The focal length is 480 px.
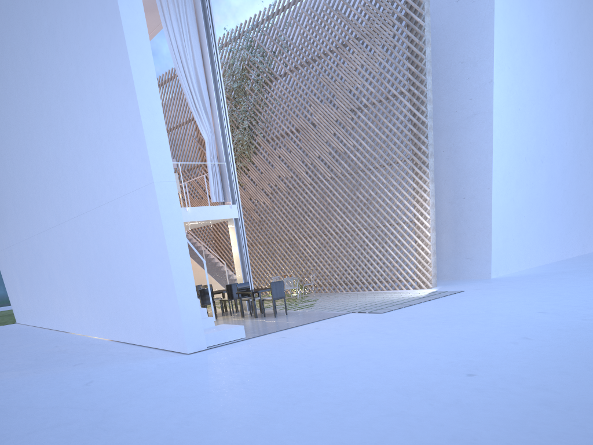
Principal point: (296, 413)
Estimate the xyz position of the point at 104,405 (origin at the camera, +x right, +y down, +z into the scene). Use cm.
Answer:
(-118, -5, 294)

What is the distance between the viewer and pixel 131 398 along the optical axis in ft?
9.89

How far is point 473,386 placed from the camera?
7.93ft

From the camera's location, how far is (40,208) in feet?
20.4

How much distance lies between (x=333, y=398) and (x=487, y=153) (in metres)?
5.79

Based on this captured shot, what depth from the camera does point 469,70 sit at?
20.8 feet

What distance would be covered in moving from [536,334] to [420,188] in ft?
12.8

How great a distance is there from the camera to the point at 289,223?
26.2 feet

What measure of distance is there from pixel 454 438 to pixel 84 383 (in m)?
2.87

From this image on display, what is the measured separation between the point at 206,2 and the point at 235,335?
4242 millimetres

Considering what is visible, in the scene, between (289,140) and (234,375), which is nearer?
(234,375)

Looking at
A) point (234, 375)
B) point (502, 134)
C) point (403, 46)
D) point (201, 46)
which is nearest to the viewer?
point (234, 375)

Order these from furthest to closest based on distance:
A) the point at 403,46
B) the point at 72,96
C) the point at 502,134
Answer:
the point at 403,46 → the point at 502,134 → the point at 72,96

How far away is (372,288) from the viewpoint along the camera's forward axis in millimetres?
7303

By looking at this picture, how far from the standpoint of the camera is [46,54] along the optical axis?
4.59 metres

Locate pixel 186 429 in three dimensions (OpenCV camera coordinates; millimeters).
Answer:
(-543, 73, 2345)

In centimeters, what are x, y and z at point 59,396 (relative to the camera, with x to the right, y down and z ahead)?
(-166, -13, 333)

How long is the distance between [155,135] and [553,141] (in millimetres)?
6636

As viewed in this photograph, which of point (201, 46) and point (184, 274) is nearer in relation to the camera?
point (184, 274)

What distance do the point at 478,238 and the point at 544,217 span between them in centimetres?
162

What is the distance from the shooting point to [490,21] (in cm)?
598

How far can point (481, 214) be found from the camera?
6.80 m

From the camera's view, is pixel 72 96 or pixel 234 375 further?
pixel 72 96
